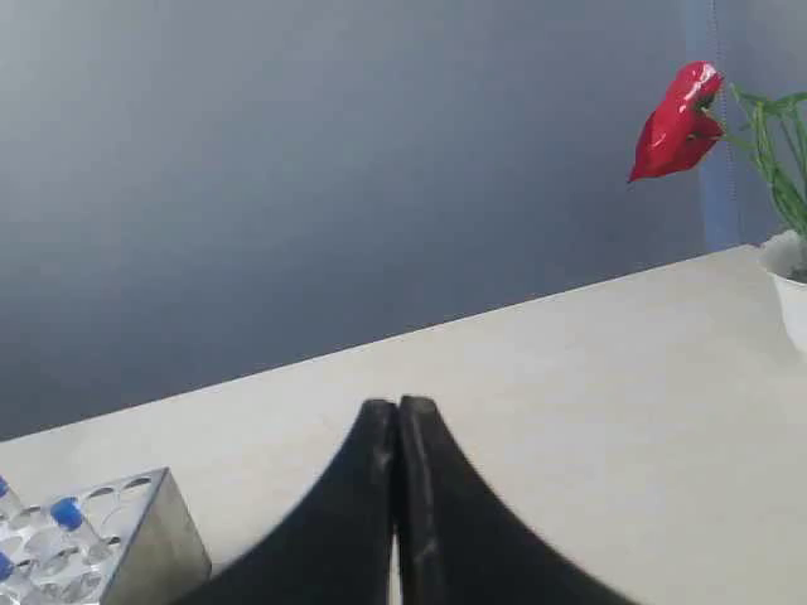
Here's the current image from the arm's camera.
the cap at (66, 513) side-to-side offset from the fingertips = left by 187 mm
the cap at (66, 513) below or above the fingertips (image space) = below
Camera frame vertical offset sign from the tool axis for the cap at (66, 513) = down
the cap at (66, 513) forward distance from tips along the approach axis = 187 mm
